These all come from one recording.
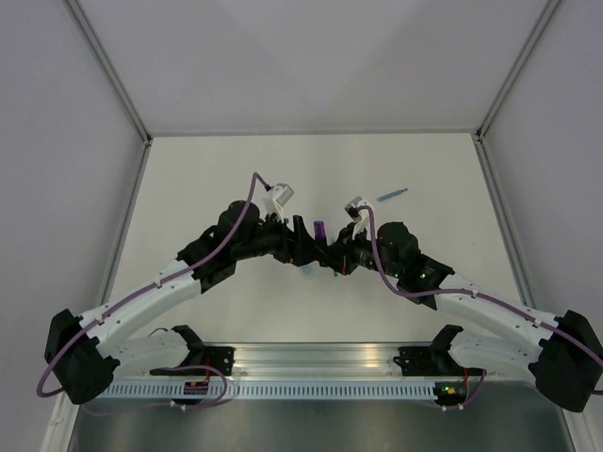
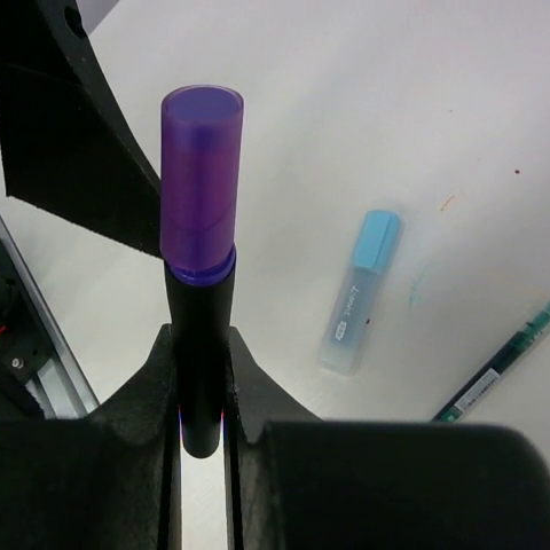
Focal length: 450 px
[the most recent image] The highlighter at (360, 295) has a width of 0.9 in.
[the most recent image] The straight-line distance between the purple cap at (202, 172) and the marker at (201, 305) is 1.2 in.
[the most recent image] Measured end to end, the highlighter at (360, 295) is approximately 4.6 in.
